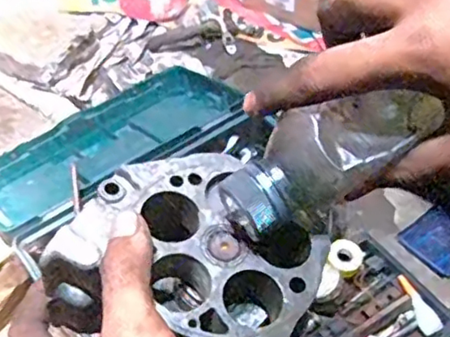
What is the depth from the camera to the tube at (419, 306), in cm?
90.2
